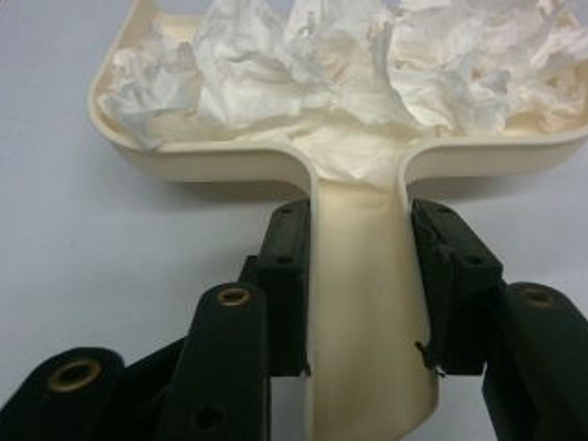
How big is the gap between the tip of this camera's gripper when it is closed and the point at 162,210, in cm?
9.2

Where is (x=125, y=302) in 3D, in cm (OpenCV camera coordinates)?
(-6.0, 2.9, 14.8)

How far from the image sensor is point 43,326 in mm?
145

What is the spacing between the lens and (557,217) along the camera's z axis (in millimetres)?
151

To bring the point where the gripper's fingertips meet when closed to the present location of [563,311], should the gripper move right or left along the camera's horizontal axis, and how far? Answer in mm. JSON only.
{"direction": "right", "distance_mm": 26}

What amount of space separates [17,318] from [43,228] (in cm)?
3.8

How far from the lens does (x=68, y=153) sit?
0.190 m

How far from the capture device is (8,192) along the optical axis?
0.180 m

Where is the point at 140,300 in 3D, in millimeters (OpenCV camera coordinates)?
(-55, 29, 148)

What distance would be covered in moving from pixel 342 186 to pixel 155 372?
6.0cm

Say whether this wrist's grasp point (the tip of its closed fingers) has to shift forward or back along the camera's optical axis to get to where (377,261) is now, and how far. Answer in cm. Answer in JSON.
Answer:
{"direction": "back", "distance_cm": 1.9}

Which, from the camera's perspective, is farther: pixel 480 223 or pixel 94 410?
pixel 480 223

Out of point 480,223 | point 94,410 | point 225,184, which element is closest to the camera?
point 94,410

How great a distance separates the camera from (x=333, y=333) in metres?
0.087

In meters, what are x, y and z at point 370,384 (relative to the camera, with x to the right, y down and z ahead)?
(0.016, 0.034, 0.081)

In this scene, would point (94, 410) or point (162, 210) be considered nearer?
point (94, 410)

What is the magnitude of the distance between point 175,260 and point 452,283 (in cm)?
11.3

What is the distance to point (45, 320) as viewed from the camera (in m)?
0.147

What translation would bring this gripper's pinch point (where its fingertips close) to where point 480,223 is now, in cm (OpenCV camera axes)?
(5.6, -0.7, 4.0)

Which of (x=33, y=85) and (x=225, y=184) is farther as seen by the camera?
(x=33, y=85)

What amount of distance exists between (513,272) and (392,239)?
0.075m

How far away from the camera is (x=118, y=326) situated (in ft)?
0.469

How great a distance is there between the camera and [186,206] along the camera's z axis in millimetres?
169

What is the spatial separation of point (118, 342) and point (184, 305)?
0.024 m

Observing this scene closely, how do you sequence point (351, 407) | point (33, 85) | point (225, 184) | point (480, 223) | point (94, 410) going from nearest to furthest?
point (94, 410) → point (351, 407) → point (480, 223) → point (225, 184) → point (33, 85)

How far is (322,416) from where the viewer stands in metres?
0.080
